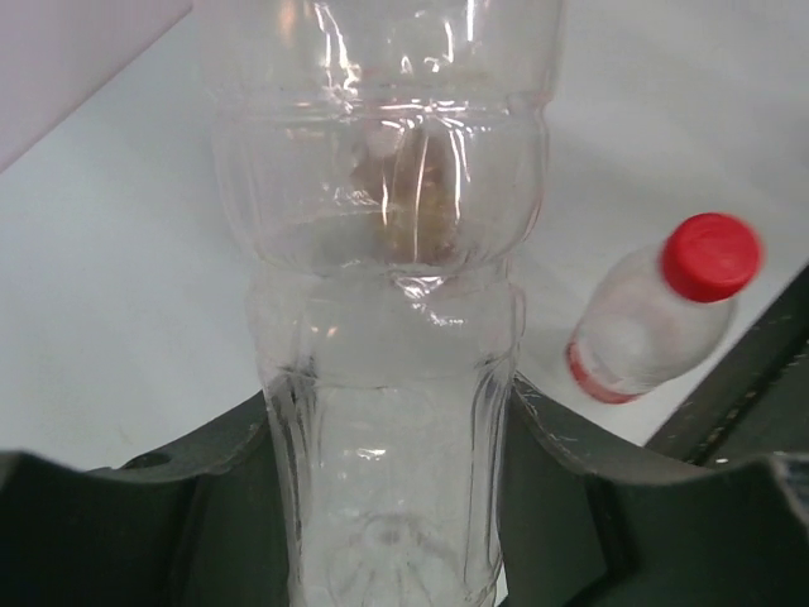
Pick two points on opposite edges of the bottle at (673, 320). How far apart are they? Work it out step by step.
Real size ~ 5.7 cm
Edges: (633, 253), (698, 362)
Size in pixels = sqrt((698 - 633)**2 + (362 - 253)**2) = 127 px
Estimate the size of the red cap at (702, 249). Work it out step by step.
Real size ~ 3.0 cm
Edges: (679, 226), (741, 288)
Size in pixels = sqrt((741 - 679)**2 + (288 - 226)**2) = 88 px
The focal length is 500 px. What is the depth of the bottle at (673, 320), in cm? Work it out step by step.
Distance = focal length * real size / size in pixels = 500 * 5.7 / 127 = 22.4 cm
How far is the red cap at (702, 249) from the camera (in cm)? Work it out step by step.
Distance = focal length * real size / size in pixels = 500 * 3.0 / 88 = 17.0 cm
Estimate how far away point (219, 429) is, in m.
0.091
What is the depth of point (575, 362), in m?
0.325
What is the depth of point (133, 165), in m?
0.552
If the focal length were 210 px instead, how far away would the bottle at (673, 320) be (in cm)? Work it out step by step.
Distance = focal length * real size / size in pixels = 210 * 5.7 / 127 = 9.4 cm
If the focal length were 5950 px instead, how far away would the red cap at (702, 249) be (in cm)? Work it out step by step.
Distance = focal length * real size / size in pixels = 5950 * 3.0 / 88 = 202.8 cm
